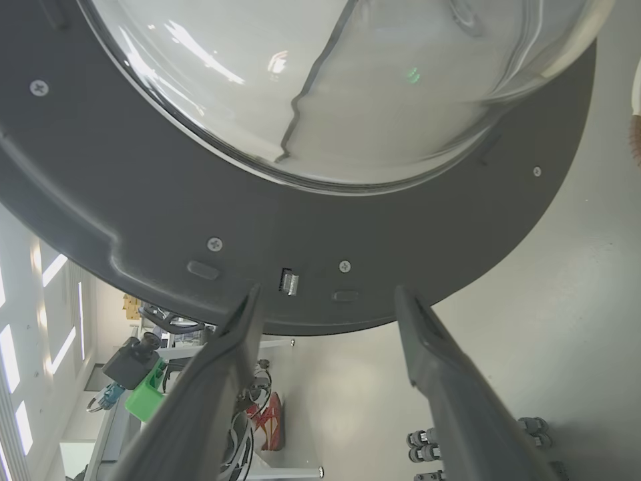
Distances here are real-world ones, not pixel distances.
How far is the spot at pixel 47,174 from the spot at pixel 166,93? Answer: 66 mm
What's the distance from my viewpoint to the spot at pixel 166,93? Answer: 155 mm
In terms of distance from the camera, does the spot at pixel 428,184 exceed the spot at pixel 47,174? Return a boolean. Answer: true
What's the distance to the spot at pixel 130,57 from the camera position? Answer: 149 mm
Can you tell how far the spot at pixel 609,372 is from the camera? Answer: 387 mm
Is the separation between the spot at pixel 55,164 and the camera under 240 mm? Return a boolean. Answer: true
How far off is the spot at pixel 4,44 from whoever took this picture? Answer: 137 mm
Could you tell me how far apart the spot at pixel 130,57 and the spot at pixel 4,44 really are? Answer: 53 mm
